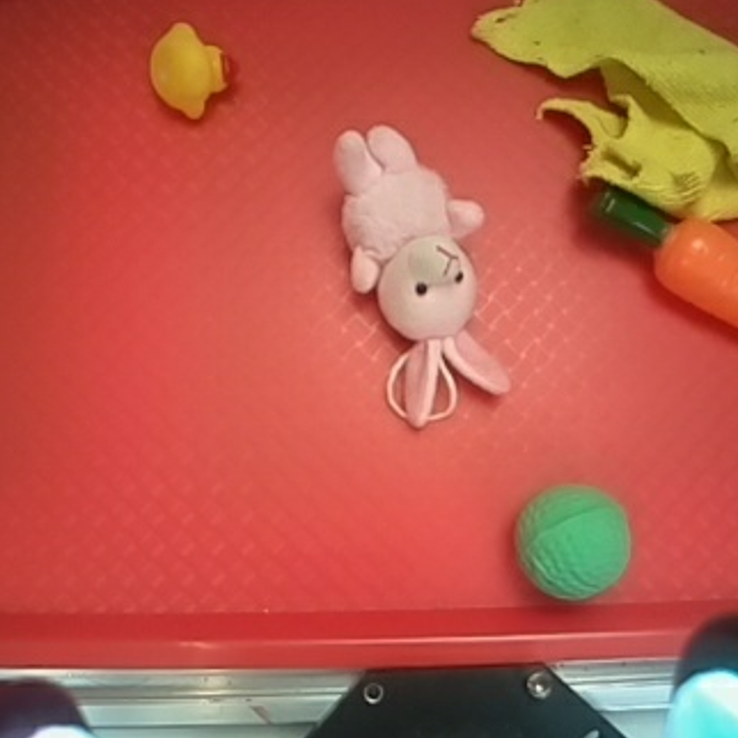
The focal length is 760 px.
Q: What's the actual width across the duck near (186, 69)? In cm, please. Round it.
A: 3 centimetres
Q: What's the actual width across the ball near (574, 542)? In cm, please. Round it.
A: 4 centimetres
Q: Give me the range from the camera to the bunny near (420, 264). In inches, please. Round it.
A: 10 inches
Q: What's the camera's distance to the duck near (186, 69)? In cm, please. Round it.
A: 29 centimetres
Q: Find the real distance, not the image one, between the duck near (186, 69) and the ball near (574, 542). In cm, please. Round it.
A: 23 centimetres
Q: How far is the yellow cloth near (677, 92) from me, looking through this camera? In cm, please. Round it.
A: 28 centimetres
